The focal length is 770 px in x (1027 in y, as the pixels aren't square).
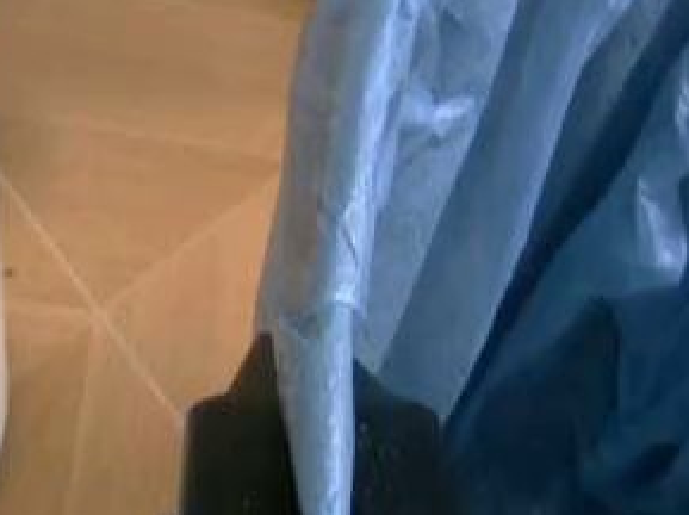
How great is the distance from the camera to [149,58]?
66.2cm

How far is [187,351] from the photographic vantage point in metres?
0.52

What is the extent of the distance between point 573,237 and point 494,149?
4.6cm

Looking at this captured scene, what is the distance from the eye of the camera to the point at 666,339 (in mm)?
242

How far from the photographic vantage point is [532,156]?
18.1cm

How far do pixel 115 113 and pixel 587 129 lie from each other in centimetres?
48.7

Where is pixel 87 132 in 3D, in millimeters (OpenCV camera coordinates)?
(-202, -74, 600)

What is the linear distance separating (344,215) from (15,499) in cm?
39.3

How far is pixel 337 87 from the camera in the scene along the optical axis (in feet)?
0.37

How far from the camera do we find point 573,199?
0.698 feet

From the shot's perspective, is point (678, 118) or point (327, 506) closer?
point (327, 506)

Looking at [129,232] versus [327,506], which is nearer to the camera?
[327,506]

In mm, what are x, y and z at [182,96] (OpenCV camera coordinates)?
(-136, -100, 649)

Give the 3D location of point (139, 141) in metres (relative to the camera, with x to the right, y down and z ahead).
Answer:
(-0.163, -0.068, 0.610)

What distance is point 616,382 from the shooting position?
0.25 metres

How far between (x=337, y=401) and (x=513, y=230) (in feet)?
0.32

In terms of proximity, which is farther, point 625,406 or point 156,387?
point 156,387

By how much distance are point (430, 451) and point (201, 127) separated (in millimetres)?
550

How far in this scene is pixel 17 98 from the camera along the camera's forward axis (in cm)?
59.8

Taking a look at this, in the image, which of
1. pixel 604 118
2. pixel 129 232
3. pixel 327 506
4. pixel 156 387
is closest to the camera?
pixel 327 506

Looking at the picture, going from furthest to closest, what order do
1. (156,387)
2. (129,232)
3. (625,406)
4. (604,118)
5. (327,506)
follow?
1. (129,232)
2. (156,387)
3. (625,406)
4. (604,118)
5. (327,506)

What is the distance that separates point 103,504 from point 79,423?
0.05 meters

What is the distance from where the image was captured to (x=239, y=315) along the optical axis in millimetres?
549
